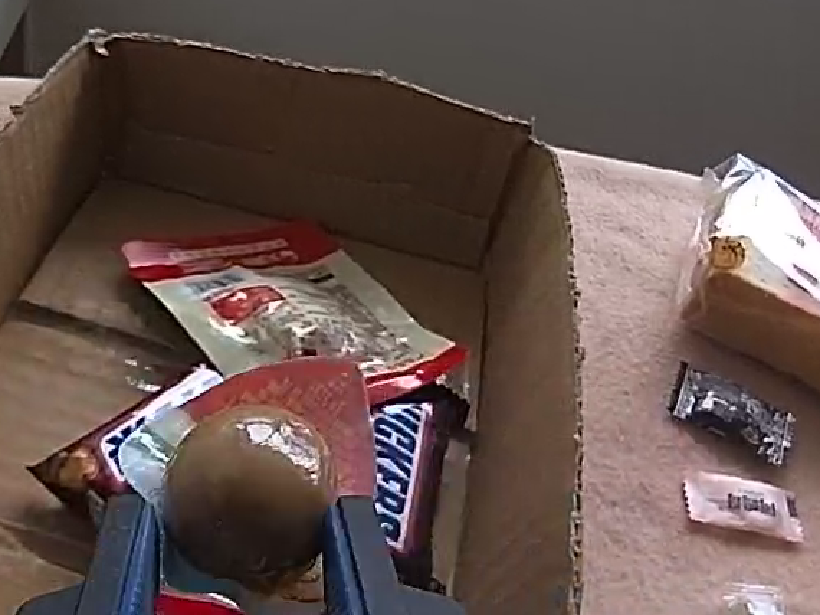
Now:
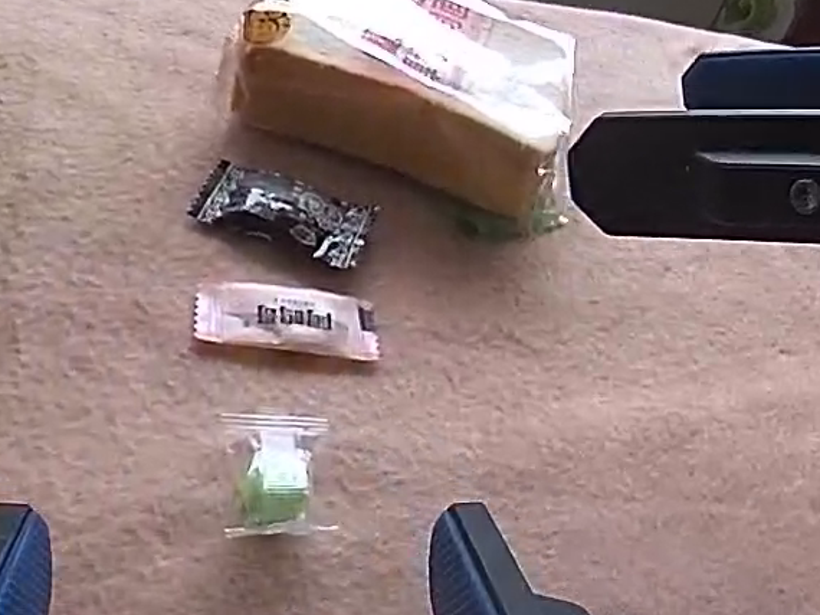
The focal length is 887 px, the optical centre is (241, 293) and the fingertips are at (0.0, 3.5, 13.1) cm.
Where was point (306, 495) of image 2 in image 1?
out of view
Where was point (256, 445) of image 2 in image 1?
[752, 609]
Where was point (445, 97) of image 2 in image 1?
out of view
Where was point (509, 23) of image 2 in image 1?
out of view
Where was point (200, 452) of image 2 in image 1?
[703, 611]
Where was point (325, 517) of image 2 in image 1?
out of view
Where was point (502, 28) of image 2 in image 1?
out of view
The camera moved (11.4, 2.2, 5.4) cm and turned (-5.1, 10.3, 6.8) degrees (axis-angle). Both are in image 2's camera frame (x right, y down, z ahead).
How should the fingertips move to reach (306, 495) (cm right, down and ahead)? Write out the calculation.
Same point in image 1: out of view, so can't triangulate
Estimated depth ≈ 18.9 cm
Right of the camera = (x − centre x) × depth ÷ focal length = (306 − 241) × 18.9 ÷ 887 = 1.4 cm
Down from the camera = (y − centre y) × depth ÷ focal length = (495 − 293) × 18.9 ÷ 887 = 4.3 cm
From the fingertips = (right, down, depth) − fingertips = (1.4, 4.3, 18.9) − (0.0, 3.5, 13.1) = (1.4, 0.8, 5.8) cm
Between the fingers? no
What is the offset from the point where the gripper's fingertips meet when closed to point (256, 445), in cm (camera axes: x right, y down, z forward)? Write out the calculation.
Same point in image 1: (752, 609)
Lens distortion: too large to triangulate
Estimated depth ≈ 19.8 cm
Right of the camera = (x − centre x) × depth ÷ focal length = (256 − 241) × 19.8 ÷ 887 = 0.3 cm
Down from the camera = (y − centre y) × depth ÷ focal length = (445 − 293) × 19.8 ÷ 887 = 3.4 cm
From the fingertips = (right, down, depth) − fingertips = (0.3, 3.4, 19.8) − (0.0, 3.5, 13.1) = (0.3, -0.1, 6.7) cm
Between the fingers? no
